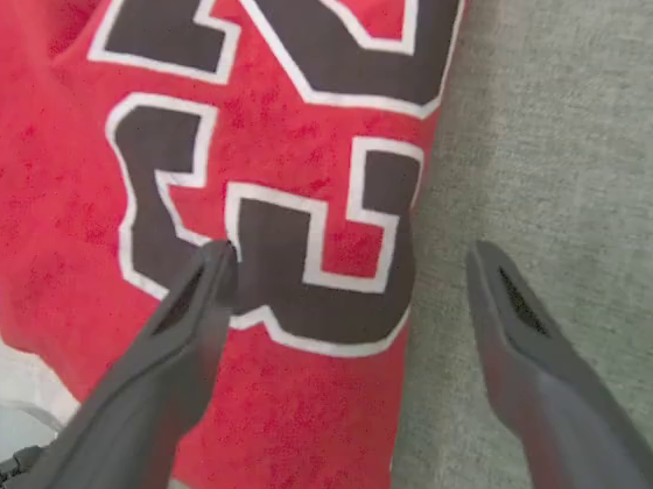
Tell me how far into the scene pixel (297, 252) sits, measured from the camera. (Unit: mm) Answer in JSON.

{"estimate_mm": 122}

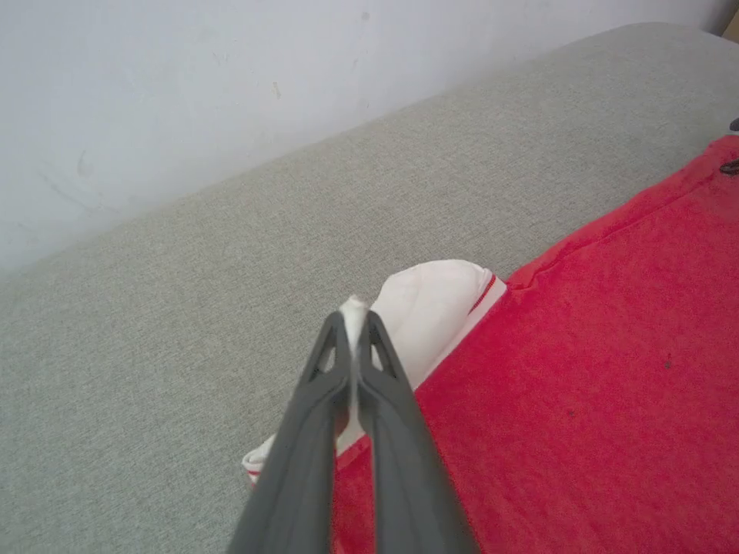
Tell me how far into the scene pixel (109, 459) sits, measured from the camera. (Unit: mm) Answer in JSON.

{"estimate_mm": 192}

